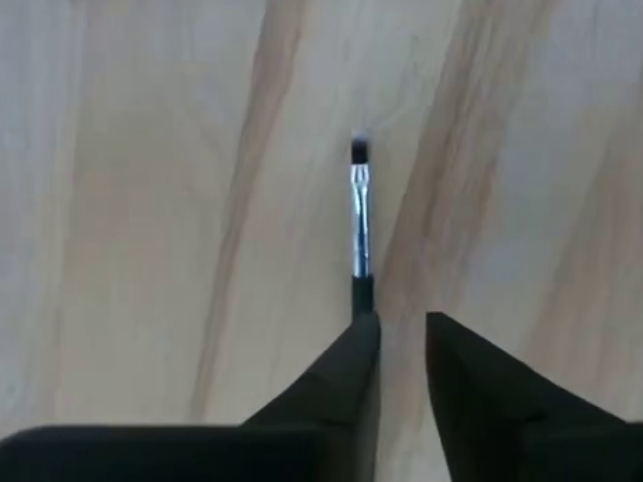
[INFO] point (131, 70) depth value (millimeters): 127
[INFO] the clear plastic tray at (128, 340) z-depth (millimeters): Can't see any clear plastic tray.
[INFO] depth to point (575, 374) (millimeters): 129
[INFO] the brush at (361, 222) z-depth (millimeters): 127
